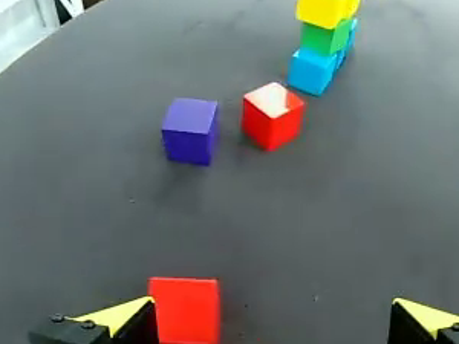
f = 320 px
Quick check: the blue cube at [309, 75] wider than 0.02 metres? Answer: yes
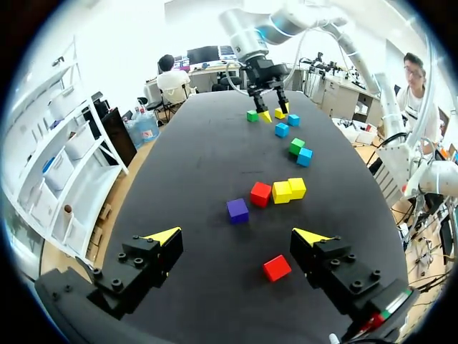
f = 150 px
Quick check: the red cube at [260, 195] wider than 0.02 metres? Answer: yes
